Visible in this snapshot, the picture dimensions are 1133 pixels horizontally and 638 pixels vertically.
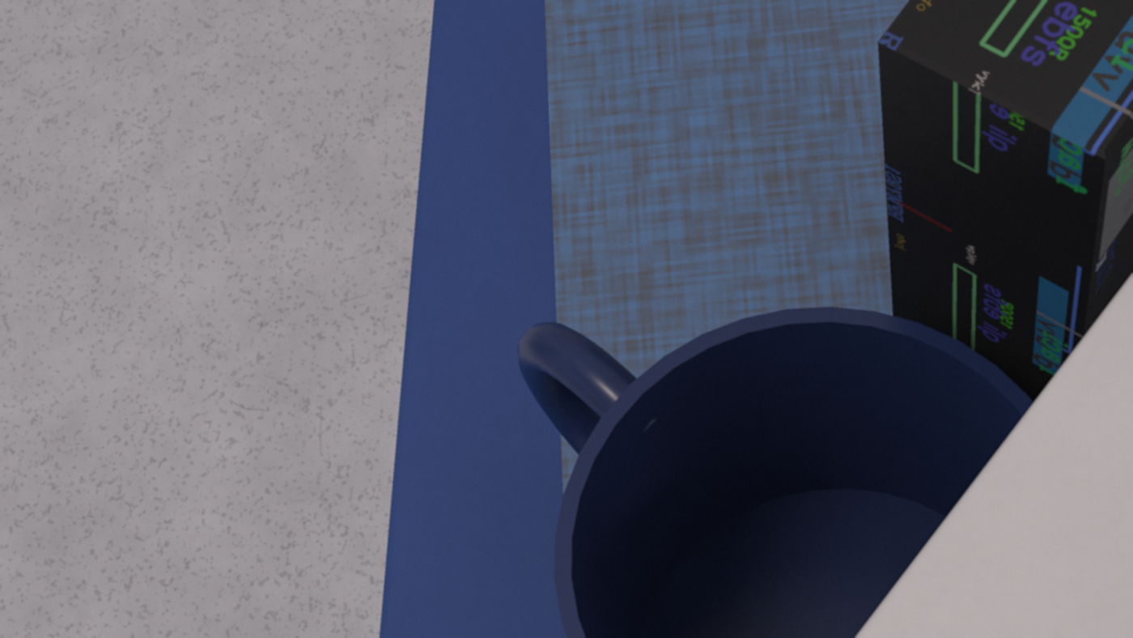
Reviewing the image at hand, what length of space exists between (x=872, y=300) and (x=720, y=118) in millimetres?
60

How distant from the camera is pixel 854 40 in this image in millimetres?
526

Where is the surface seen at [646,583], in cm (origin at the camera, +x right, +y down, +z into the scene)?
(1.6, 5.5, 45.8)

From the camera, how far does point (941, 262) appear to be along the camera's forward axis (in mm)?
379

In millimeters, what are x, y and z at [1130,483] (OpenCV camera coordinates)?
(48, 14, 189)

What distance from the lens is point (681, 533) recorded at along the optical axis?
46.2 cm

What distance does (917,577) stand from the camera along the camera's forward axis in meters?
0.189

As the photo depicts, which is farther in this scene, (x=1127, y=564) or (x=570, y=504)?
(x=570, y=504)

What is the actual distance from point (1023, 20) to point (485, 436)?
0.671ft

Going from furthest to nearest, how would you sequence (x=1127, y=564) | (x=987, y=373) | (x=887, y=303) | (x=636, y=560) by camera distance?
(x=887, y=303), (x=636, y=560), (x=987, y=373), (x=1127, y=564)

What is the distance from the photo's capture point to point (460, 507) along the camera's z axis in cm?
49.1

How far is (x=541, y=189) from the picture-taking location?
0.522 metres

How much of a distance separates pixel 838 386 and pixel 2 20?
1159mm

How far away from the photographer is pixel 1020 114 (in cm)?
31.9

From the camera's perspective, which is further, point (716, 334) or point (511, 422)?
point (511, 422)

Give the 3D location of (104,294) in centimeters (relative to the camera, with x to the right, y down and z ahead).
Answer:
(-28.6, -1.5, 137.8)

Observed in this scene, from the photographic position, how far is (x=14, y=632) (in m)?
1.290

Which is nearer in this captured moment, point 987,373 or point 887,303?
point 987,373

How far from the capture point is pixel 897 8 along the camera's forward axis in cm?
52.8

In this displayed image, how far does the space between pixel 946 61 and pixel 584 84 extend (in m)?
0.215

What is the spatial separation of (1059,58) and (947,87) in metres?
0.017

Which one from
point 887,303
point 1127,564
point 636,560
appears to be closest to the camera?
point 1127,564

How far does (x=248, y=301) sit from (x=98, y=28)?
239mm
